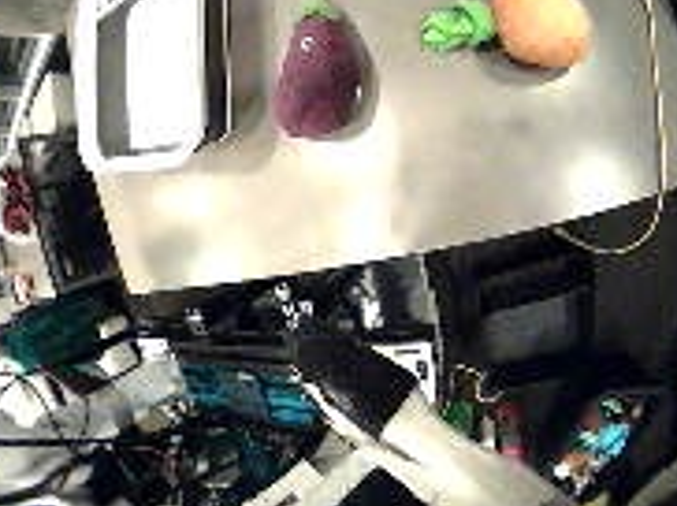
[INFO] pixel of the purple eggplant: [318, 76]
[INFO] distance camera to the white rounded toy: No white rounded toy visible.
[INFO] lens-to-white container distance: 13.4 inches.
[INFO] the grey table at [463, 173] z-depth: 12.1 inches.
